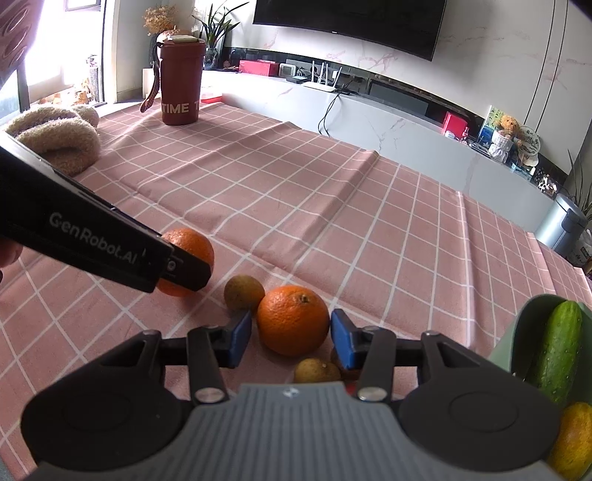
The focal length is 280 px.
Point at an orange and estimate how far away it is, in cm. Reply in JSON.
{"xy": [292, 316], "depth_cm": 13.5}
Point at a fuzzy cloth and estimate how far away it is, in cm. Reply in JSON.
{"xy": [73, 129], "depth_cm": 24.3}
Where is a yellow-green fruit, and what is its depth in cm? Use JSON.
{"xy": [311, 369], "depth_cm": 13.7}
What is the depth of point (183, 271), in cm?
13.1
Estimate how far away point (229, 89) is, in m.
1.673
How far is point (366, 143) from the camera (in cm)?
151.2
